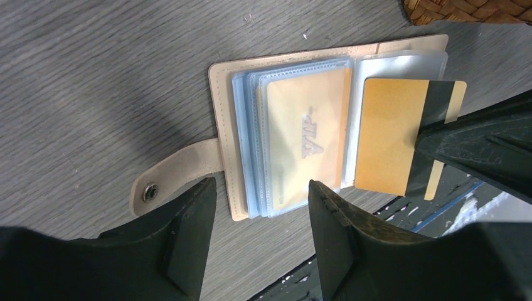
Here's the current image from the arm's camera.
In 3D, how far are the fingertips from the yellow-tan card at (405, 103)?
roughly 10.2 centimeters
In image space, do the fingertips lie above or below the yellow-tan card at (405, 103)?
Below
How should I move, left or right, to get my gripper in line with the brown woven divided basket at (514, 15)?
Right!
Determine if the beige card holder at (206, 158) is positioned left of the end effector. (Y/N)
Y
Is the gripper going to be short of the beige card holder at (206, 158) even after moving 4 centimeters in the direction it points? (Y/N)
N
